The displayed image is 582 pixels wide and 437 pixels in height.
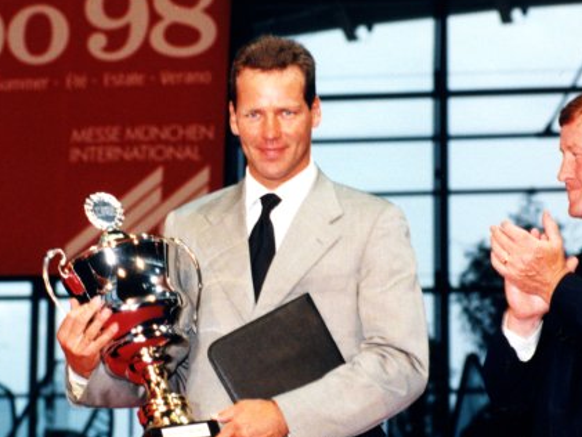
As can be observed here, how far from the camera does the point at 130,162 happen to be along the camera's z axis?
26.7 feet

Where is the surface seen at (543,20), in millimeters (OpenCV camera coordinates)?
(2179, -1712, 12550)

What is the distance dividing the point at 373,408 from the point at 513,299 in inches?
18.9

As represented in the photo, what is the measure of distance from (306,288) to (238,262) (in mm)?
164

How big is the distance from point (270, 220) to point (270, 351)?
353 mm

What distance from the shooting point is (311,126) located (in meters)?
3.16

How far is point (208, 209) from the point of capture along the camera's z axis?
3215 millimetres

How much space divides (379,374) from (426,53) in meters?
10.2

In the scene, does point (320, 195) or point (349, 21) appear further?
point (349, 21)

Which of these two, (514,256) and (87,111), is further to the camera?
(87,111)

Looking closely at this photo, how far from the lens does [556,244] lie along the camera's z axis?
9.82 feet

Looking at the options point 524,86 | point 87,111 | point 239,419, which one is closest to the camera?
point 239,419

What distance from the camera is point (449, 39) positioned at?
42.1 feet

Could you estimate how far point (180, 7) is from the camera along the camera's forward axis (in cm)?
820

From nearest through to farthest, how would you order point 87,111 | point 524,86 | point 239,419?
point 239,419 → point 87,111 → point 524,86

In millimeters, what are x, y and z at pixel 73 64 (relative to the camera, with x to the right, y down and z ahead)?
(-1263, -899, 8317)

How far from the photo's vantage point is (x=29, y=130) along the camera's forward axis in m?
8.24

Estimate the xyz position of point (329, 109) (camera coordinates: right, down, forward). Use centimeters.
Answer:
(34, -96, 1282)

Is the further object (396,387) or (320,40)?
(320,40)

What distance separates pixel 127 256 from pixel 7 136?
5.46 meters

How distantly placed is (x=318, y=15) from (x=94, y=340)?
9898mm

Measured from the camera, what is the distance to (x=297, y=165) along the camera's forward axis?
314 cm

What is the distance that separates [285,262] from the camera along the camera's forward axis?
9.86 ft
